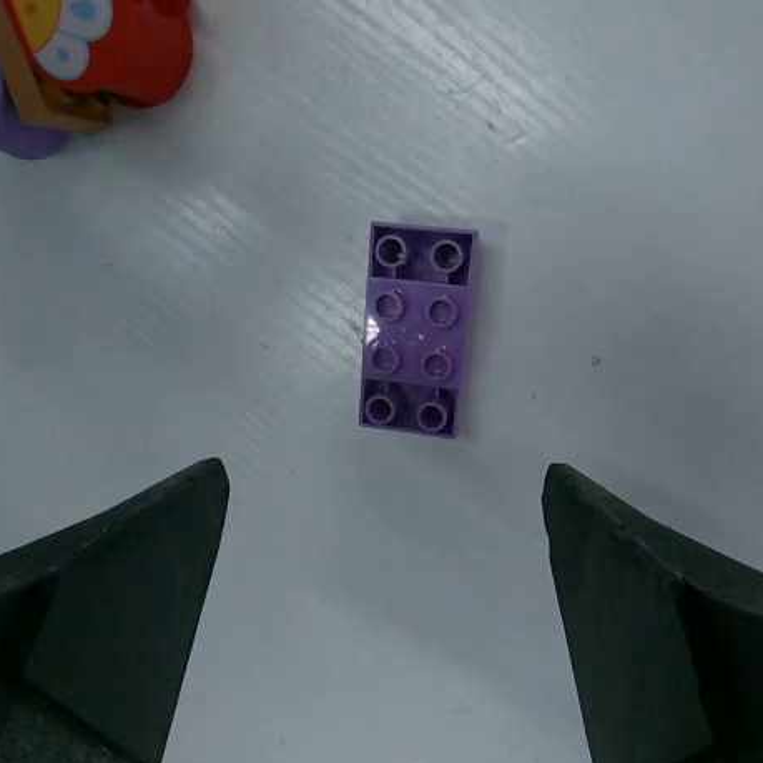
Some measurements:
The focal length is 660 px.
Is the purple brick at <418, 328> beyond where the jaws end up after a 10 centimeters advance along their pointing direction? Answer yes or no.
No
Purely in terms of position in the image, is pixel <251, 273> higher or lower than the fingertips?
Higher
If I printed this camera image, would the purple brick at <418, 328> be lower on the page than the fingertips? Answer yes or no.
No
